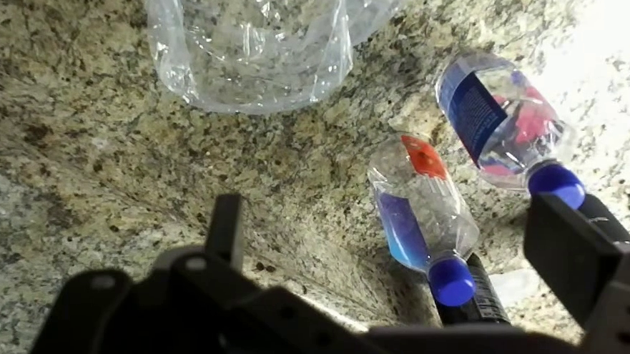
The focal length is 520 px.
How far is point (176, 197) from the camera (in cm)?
48.3
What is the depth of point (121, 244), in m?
0.424
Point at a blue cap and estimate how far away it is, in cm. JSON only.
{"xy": [450, 278], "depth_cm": 38.0}
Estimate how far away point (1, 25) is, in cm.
43.6
